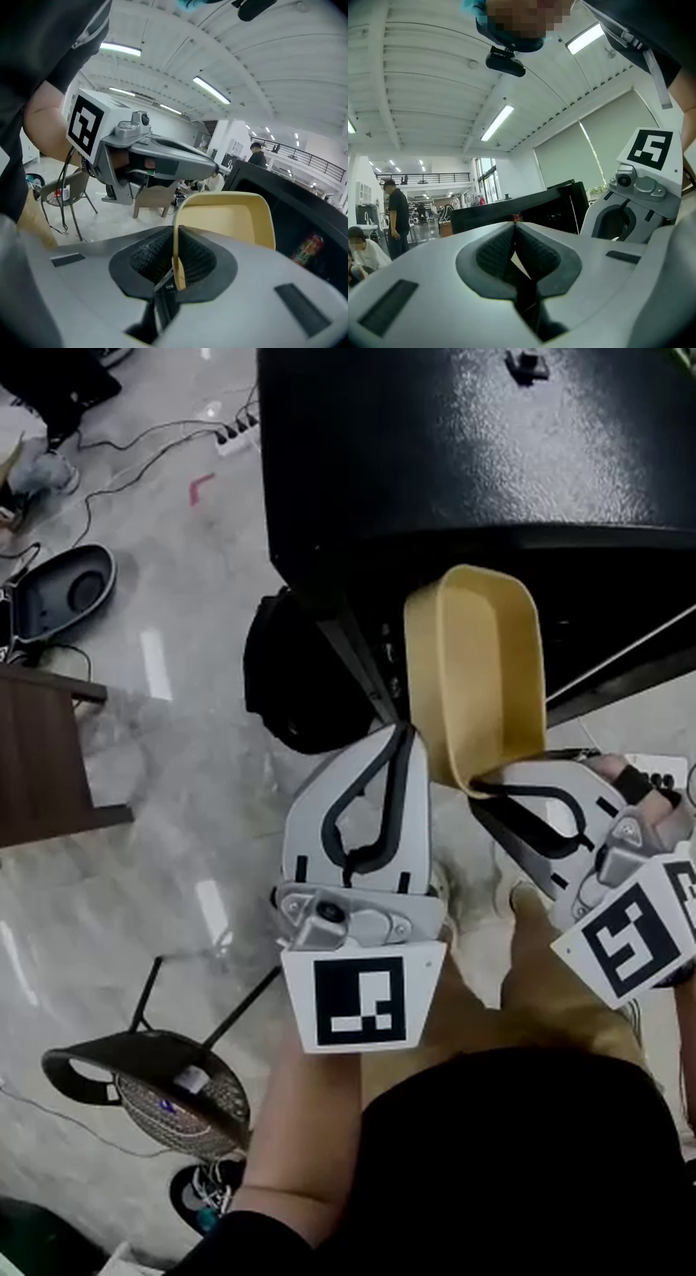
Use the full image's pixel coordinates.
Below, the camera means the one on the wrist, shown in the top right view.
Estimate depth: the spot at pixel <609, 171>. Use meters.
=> The range from the camera to the spot at pixel <609, 171> is 2.47 m.
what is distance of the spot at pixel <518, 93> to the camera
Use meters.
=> The estimated depth of the spot at pixel <518, 93> from the camera is 2.07 m.
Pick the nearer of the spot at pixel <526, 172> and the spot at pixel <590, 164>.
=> Between the spot at pixel <590, 164> and the spot at pixel <526, 172>, the nearer to the camera turns out to be the spot at pixel <590, 164>.
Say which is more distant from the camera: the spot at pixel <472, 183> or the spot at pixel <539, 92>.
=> Comparing the spot at pixel <539, 92> and the spot at pixel <472, 183>, the more distant object is the spot at pixel <472, 183>.
